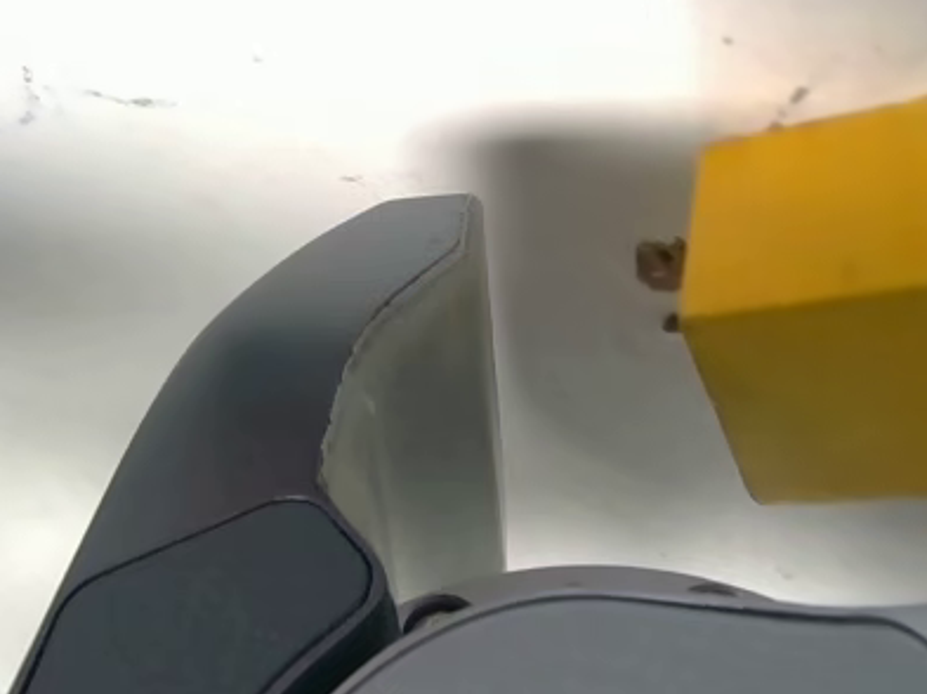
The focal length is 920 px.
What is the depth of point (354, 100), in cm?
15.7
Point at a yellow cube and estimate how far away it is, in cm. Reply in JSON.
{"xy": [859, 312], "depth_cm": 10.6}
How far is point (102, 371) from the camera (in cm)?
23.5
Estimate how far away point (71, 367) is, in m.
0.24
